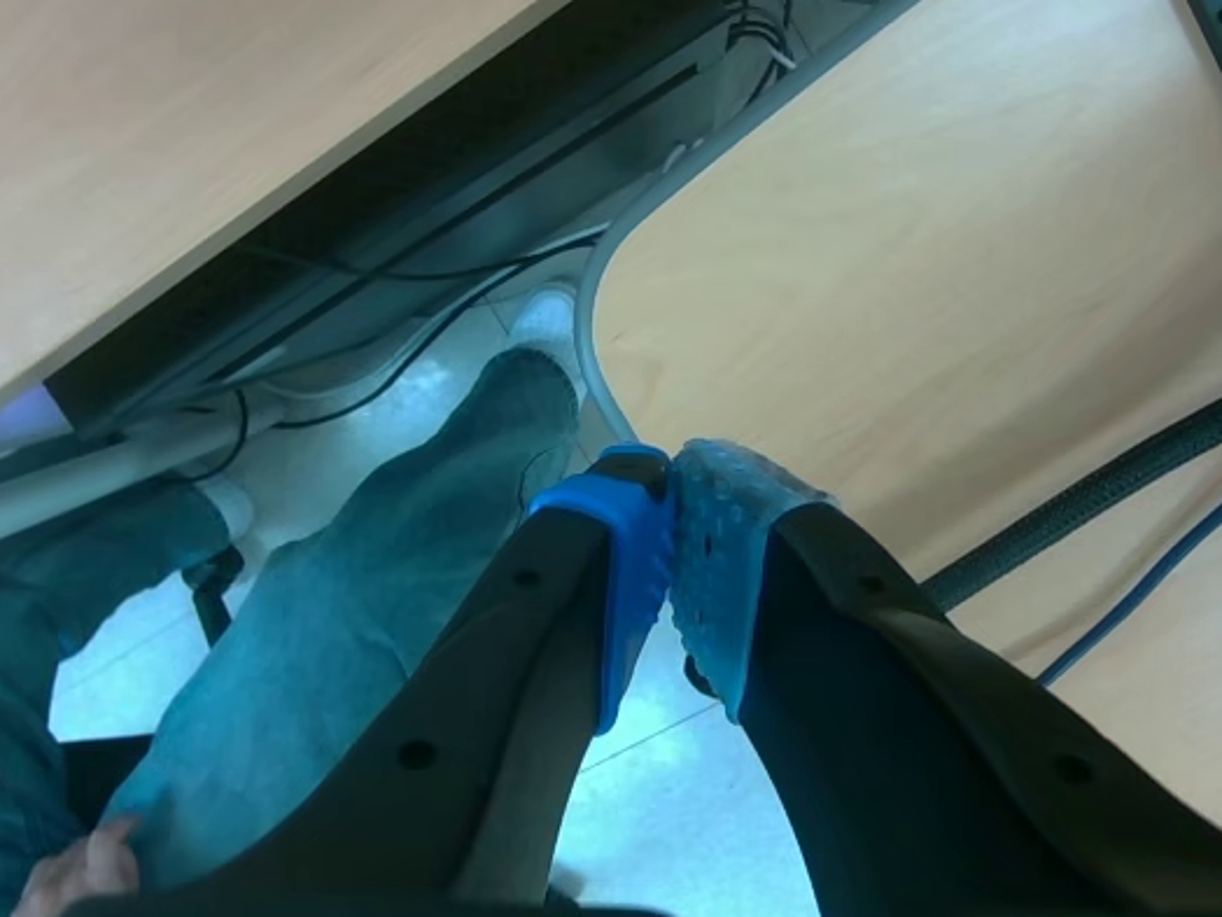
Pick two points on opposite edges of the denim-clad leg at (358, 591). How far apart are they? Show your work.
Actual span ≈ 60.1 cm
Endpoints: (143, 876), (538, 355)
Span in the image = sqrt((538 - 143)^2 + (876 - 355)^2) = 654 px
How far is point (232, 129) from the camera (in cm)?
36.7
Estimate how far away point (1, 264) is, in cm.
39.3
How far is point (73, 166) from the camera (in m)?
0.38
